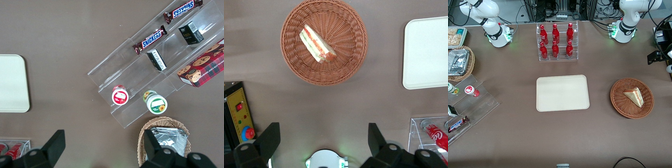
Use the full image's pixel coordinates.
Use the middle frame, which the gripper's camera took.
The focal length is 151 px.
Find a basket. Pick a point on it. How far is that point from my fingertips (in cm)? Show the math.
Where the fingertips would meet: pixel (325, 125), depth ~ 16.3 cm
Basket: pixel (345, 65), depth ~ 56.4 cm
Forward = object depth - fingertip depth = 56.4 - 16.3 = 40.1 cm
Right of the fingertips ~ 4.5 cm
Down from the fingertips ~ -9.6 cm
Distance = sqrt(forward**2 + right**2 + down**2) = sqrt(40.1**2 + 4.5**2 + (-9.6)**2) = 41.5 cm
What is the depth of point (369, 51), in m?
0.565
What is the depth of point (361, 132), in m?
0.679
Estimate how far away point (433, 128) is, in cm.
60.6
